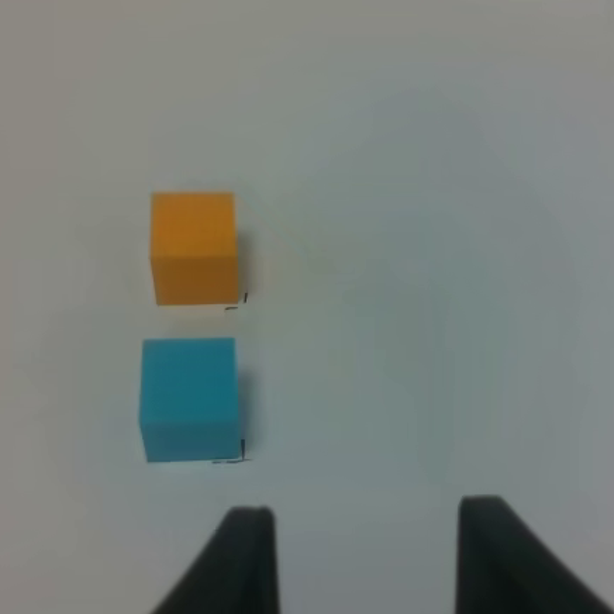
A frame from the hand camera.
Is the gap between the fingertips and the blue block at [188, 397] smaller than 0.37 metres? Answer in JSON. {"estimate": true}
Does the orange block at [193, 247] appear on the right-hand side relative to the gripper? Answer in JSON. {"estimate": false}
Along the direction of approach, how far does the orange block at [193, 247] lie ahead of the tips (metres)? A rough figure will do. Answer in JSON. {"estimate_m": 0.28}
